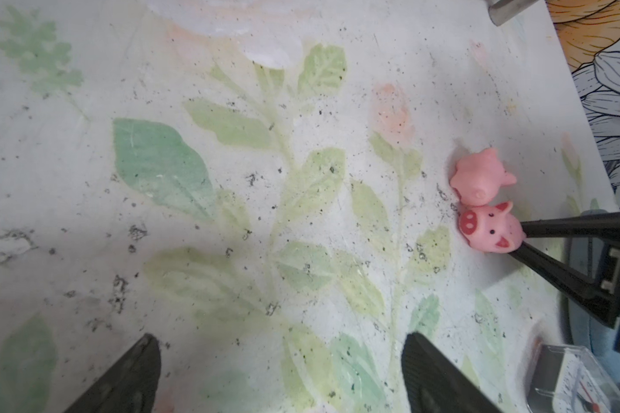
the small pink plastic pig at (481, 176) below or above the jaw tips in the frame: above
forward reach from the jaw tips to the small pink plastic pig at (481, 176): 0.13 meters
